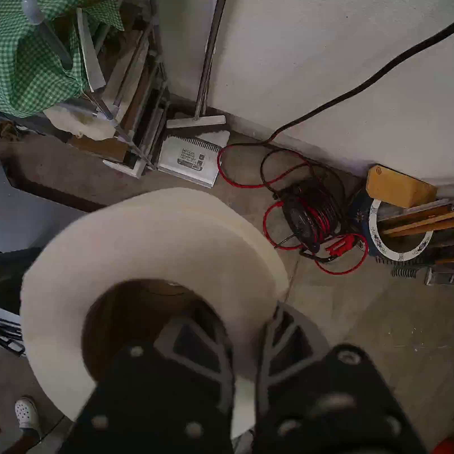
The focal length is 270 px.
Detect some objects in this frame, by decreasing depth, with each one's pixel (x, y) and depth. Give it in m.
- black red cable reel: [314, 217]; 1.114 m
- wooden plank: [385, 184]; 1.100 m
- wooden plank: [112, 149]; 0.798 m
- wooden plank: [127, 122]; 0.705 m

